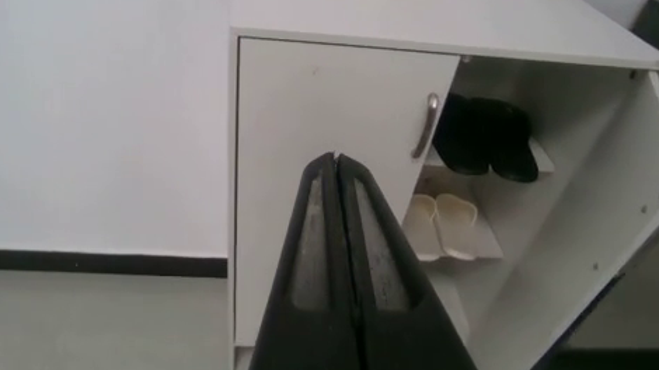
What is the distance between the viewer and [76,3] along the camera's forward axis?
70.7 cm

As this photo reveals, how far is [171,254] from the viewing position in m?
1.104

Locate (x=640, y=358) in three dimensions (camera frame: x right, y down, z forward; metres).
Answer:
(0.781, 0.439, 1.207)

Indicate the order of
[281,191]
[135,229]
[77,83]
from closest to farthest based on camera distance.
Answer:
1. [281,191]
2. [77,83]
3. [135,229]

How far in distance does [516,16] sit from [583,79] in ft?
0.552

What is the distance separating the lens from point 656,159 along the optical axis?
1.910 ft

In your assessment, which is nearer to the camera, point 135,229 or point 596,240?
point 596,240

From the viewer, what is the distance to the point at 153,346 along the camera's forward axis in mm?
1012

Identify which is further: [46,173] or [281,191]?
[46,173]

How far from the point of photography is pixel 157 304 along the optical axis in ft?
3.546

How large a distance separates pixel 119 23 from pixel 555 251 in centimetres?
80.0

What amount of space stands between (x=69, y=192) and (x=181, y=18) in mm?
475

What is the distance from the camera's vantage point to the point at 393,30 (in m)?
0.524

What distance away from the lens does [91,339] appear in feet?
3.272

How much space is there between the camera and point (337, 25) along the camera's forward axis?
1.678ft

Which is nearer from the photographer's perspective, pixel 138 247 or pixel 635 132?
pixel 635 132

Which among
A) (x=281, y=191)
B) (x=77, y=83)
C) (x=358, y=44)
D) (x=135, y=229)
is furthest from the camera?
(x=135, y=229)

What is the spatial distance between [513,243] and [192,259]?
28.53 inches

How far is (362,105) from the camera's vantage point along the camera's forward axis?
554 mm

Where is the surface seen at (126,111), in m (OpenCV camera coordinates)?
(-0.382, -0.138, 0.836)

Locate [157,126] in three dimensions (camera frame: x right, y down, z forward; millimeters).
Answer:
(-334, -112, 865)

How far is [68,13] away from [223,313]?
2.370 ft

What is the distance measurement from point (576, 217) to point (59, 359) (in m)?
1.045
